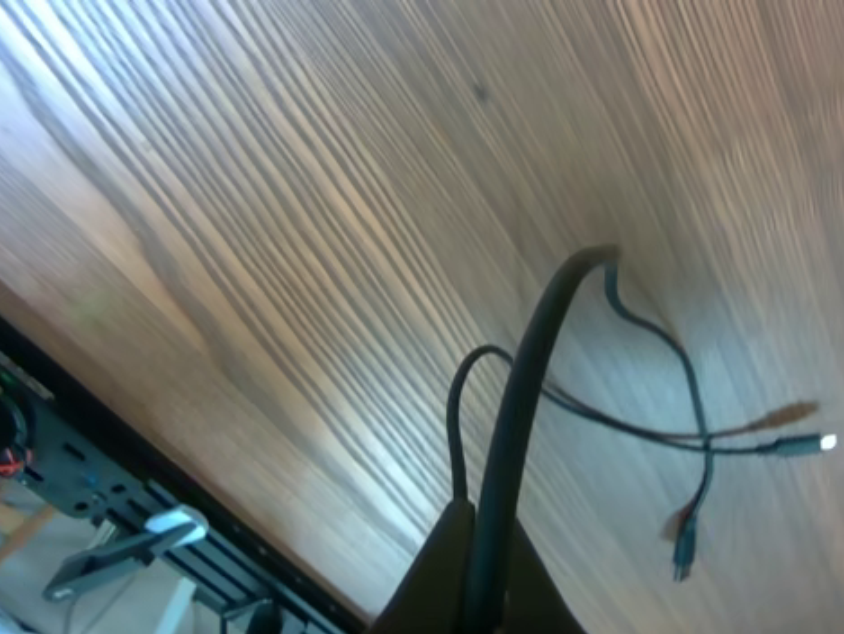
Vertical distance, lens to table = 26.3 cm
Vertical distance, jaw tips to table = 20.0 cm
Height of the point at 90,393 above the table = 0.0 cm
